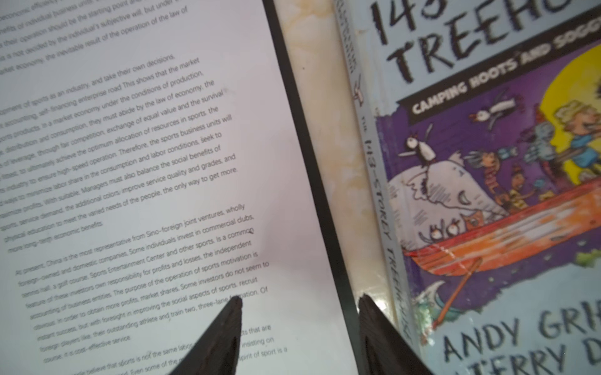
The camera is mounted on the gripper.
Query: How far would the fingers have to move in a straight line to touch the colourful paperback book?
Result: about 11.9 cm
